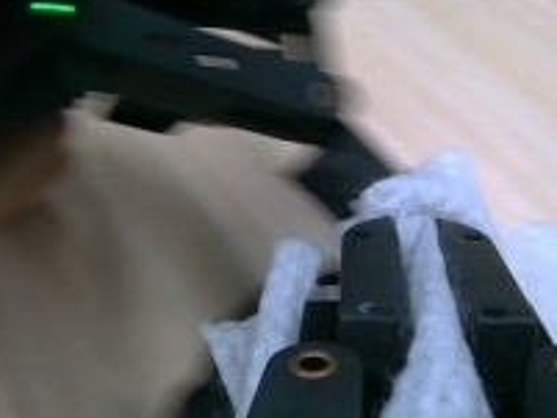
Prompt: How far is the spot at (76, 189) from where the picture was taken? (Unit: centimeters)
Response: It's about 19.5 centimeters away.

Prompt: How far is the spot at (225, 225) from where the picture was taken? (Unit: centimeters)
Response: It's about 18.0 centimeters away.

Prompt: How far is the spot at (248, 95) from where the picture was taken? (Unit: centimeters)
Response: It's about 8.9 centimeters away.

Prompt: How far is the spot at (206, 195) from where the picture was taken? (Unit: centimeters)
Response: It's about 18.7 centimeters away.

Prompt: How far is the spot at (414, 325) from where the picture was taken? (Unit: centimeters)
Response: It's about 10.0 centimeters away.

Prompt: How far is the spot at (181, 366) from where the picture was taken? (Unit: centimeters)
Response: It's about 15.3 centimeters away.

